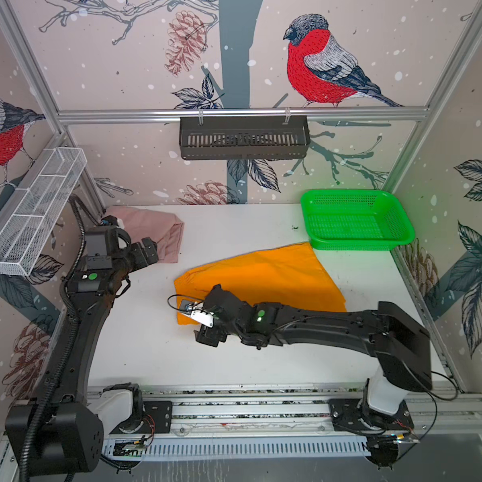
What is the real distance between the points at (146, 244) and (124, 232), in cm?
10.6
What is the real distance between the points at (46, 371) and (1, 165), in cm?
58.5
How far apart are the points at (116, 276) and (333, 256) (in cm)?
78.3
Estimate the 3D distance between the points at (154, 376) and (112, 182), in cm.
74.8
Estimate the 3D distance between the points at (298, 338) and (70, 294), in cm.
42.0
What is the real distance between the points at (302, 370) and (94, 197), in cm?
98.8
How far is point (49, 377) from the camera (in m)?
0.41
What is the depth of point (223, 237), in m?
1.12
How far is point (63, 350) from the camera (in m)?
0.44
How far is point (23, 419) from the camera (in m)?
0.37
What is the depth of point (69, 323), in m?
0.47
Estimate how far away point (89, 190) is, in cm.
115.4
